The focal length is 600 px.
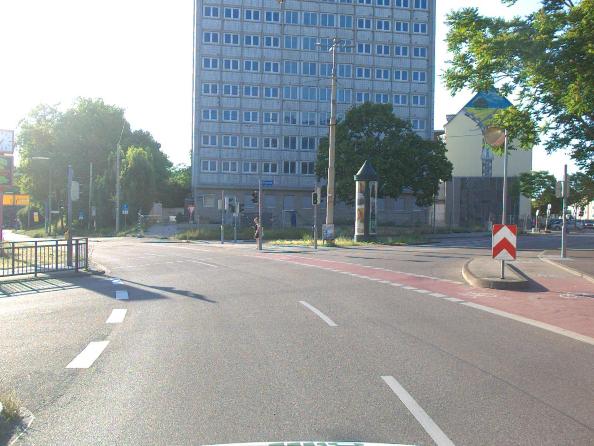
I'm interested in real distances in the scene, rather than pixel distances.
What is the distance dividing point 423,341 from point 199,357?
2.95 meters

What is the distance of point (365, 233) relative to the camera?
40.3m

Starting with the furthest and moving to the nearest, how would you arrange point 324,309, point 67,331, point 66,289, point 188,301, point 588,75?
point 588,75
point 66,289
point 188,301
point 324,309
point 67,331

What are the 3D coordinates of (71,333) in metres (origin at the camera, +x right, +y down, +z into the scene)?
(-3.22, 1.50, 8.50)

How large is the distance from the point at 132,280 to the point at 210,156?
52011 mm

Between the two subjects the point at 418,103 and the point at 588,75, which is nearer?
the point at 588,75

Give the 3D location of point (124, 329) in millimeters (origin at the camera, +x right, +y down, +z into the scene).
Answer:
(-2531, 1483, 8731)

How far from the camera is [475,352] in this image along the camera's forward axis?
7.09 m

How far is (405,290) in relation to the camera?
43.7ft

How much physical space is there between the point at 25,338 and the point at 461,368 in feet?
18.7

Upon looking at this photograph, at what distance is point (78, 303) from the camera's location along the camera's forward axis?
1153cm

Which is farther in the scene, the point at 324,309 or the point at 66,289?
the point at 66,289

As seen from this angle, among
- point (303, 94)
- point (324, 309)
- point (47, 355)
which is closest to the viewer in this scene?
point (47, 355)

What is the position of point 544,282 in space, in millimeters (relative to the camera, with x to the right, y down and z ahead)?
(5746, 1306, 14045)

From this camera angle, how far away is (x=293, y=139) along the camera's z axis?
6947cm

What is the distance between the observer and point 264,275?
1696 cm

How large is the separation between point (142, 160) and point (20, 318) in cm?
5903

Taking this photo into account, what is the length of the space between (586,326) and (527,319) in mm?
942

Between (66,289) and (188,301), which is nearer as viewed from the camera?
(188,301)

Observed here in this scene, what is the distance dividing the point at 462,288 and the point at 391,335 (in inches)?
228

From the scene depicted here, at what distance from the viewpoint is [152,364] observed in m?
6.62

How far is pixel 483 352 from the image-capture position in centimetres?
715

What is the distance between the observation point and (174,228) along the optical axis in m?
61.2
